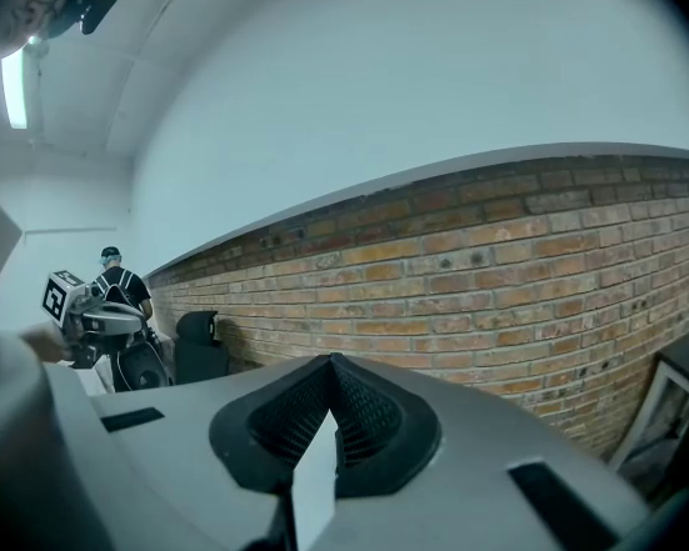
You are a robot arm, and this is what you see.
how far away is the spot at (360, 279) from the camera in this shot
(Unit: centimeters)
60 cm

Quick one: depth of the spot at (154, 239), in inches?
41 in

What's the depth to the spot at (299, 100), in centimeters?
43 cm

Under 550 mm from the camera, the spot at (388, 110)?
Yes

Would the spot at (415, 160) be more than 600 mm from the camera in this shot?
No

